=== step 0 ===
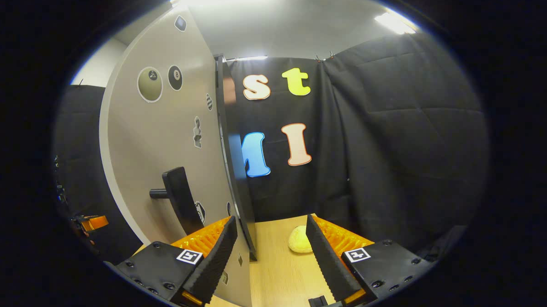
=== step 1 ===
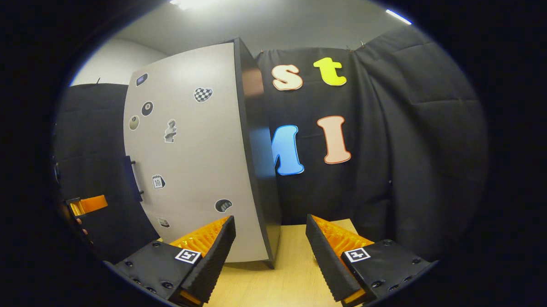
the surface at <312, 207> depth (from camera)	84.5 cm
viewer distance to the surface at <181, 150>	31.5 cm
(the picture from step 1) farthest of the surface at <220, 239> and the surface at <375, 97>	the surface at <375, 97>
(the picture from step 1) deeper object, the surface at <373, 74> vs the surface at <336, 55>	the surface at <336, 55>
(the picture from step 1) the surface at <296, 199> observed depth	84.8 cm
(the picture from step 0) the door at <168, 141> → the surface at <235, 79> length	94.4 cm
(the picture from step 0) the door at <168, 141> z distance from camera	13.9 cm
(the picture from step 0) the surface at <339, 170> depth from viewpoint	93.8 cm
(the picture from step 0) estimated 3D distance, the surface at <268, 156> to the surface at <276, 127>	22.0 cm
